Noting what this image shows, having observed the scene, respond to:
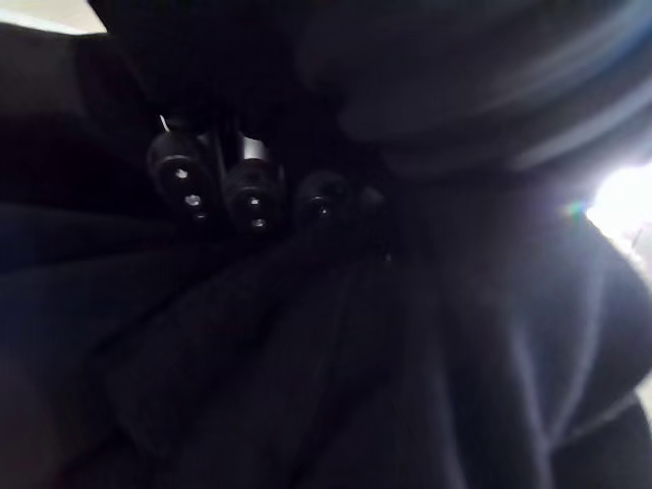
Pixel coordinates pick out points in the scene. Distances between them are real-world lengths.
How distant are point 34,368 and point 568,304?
5.01 inches

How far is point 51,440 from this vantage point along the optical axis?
0.070m

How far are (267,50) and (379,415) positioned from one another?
0.074 meters

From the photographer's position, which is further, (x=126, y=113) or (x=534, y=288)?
(x=126, y=113)

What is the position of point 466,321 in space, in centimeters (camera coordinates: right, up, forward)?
(2.9, -1.5, 6.6)

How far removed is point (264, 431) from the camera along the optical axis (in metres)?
0.063

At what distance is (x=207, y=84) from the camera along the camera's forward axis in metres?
0.070

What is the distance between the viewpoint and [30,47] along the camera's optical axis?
0.109 meters

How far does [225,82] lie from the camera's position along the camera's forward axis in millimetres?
69

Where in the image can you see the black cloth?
(408, 358)

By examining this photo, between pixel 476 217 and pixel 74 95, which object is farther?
pixel 74 95

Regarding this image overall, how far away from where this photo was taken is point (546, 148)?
0.198 feet

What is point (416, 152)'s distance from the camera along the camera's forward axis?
0.215 ft

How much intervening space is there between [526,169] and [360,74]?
0.040 meters

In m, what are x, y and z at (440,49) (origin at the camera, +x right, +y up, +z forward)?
(0.018, 0.035, 0.052)

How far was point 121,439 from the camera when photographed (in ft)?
0.231

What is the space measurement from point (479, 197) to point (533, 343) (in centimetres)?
3.3
